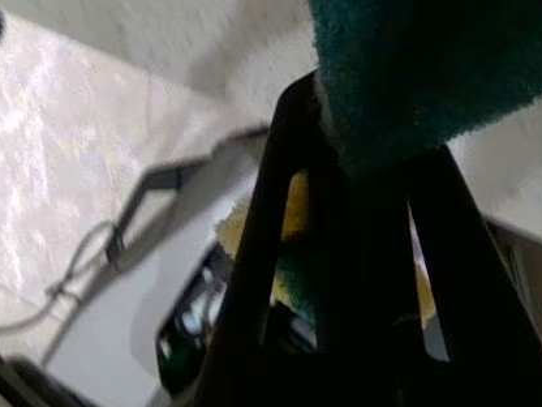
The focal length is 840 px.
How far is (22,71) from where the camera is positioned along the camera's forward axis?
144.4 centimetres

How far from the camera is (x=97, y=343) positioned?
1.143 metres

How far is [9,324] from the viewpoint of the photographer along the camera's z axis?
61.81 inches

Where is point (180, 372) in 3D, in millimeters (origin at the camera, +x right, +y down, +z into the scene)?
(-119, 217, 1105)

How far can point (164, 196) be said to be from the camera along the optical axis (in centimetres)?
108.3

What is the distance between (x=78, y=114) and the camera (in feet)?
4.634

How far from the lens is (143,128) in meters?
1.366

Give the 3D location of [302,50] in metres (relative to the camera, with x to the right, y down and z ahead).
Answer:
(0.010, -0.051, 0.278)

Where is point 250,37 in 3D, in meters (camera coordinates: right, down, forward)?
(-0.007, -0.057, 0.285)

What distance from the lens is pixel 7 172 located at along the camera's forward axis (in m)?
1.501

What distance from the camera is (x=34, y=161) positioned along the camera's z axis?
1469 millimetres

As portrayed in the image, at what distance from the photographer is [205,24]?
291 millimetres
